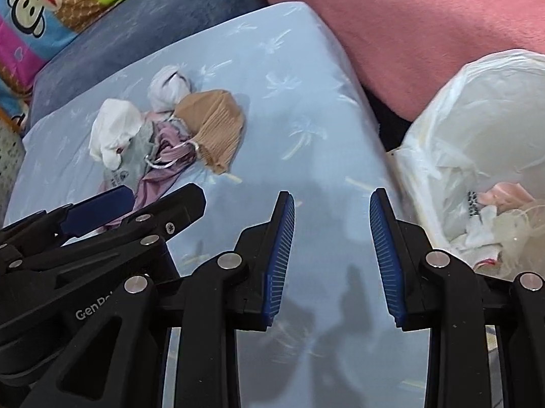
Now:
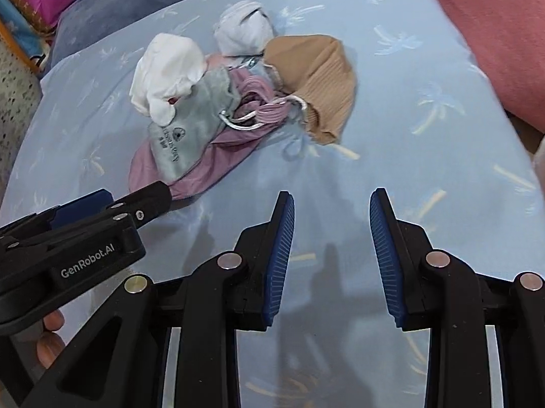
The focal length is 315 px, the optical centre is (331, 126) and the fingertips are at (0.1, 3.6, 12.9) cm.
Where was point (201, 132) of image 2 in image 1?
[137, 173]
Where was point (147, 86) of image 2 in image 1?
[100, 141]
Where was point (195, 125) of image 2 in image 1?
[134, 168]
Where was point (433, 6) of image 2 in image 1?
[320, 47]
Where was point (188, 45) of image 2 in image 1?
[127, 107]
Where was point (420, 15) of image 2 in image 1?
[305, 57]
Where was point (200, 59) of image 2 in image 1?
[138, 116]
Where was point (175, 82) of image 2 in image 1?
[117, 137]
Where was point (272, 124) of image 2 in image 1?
[180, 162]
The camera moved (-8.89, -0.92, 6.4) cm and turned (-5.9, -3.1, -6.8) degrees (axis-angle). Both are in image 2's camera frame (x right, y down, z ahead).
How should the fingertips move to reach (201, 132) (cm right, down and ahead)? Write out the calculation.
In image 1: (137, 173)
Lens distortion: too large to triangulate
Depth by eye: about 22.9 cm
Right of the camera: about -10.0 cm
Down from the camera: about 0.5 cm
From the fingertips = (right, down, depth) - fingertips = (-10.0, 0.5, 22.9) - (0.1, 3.6, 12.9) = (-10.1, -3.1, 10.0) cm
Is that point where the fingertips would close? no
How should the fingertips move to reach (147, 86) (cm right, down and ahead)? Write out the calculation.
In image 1: (100, 141)
Lens distortion: too large to triangulate
Depth by eye: about 24.9 cm
Right of the camera: about -16.7 cm
Down from the camera: about -3.6 cm
From the fingertips = (right, down, depth) - fingertips = (-16.7, -3.6, 24.9) - (0.1, 3.6, 12.9) = (-16.8, -7.2, 12.0) cm
Is that point where the fingertips would close? no
